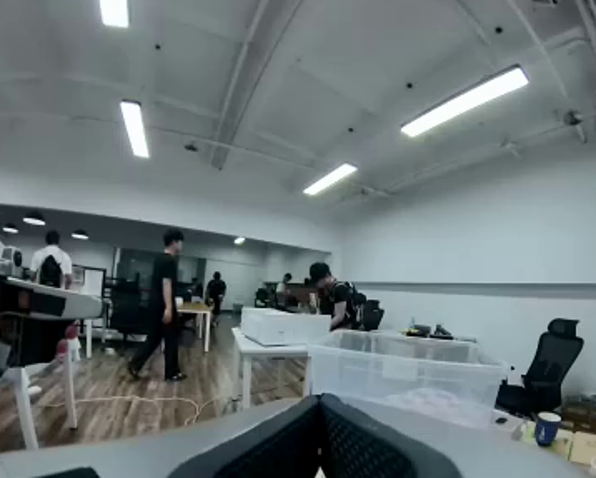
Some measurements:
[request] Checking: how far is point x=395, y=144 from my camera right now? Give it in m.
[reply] 3.26 metres.
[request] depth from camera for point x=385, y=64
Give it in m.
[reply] 2.22 metres.
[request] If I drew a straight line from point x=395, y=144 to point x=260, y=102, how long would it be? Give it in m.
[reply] 1.83 metres.
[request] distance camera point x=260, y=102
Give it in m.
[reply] 2.94 metres.
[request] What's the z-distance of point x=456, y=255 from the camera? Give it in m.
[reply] 3.02 metres.
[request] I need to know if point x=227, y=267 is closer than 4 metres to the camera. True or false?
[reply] False.
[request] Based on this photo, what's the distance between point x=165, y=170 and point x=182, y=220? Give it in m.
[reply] 0.96 metres.
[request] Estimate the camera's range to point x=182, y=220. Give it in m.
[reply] 4.41 metres.
